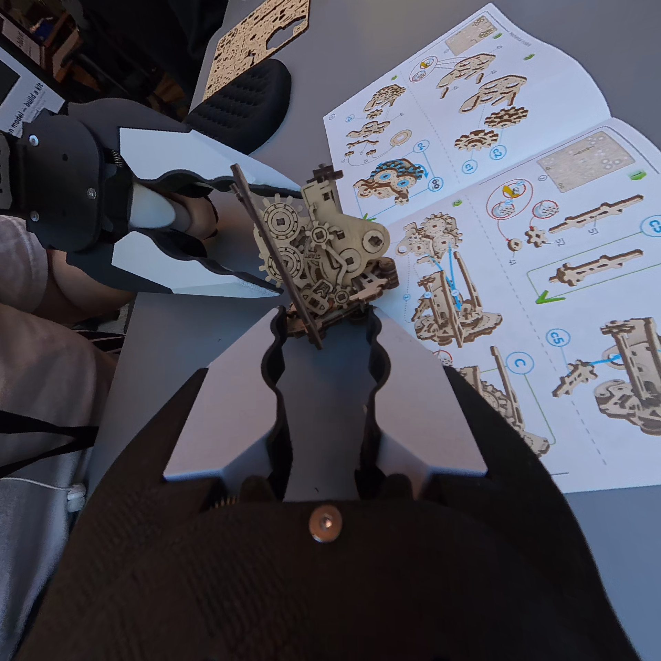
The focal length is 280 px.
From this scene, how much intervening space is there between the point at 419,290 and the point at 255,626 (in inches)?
5.71

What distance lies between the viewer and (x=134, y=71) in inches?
80.29

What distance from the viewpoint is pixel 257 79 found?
0.304m

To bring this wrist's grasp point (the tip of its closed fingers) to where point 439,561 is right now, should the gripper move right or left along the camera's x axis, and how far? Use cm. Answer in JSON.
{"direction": "right", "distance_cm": 2.0}

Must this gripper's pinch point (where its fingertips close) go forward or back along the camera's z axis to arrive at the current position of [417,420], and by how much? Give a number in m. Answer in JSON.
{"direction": "back", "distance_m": 0.079}

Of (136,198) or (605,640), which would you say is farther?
(136,198)

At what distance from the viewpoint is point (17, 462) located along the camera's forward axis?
205 mm

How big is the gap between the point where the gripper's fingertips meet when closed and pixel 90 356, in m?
0.286

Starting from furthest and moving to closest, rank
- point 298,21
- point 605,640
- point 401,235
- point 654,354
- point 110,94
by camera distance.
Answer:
point 110,94 > point 298,21 > point 401,235 > point 654,354 > point 605,640

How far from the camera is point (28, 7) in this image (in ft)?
10.536

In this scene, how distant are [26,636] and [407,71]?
19.12 inches

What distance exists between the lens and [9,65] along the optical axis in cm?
59.6

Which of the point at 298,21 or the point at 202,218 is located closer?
the point at 202,218

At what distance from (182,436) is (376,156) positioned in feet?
0.702

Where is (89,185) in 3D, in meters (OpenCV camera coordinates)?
(-0.135, -0.081, 0.155)

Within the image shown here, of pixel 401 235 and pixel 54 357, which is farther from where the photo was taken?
pixel 54 357

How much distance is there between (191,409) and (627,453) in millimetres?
147

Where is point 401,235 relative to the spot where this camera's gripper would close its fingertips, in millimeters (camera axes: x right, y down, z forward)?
(46, -45, 19)

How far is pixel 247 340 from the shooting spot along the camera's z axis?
10.6 centimetres

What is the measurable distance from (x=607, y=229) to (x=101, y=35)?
3010 mm

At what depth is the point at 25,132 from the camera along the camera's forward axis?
156 millimetres

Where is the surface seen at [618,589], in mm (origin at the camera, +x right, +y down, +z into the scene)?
(93, 84, 90)

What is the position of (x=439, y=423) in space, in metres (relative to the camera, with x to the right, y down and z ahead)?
(0.029, 0.025, 0.073)

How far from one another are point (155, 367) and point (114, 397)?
5.9 centimetres

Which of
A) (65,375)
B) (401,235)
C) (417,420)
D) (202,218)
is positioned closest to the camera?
(417,420)

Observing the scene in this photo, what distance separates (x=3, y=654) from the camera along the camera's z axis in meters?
0.183

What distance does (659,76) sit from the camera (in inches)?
5.29
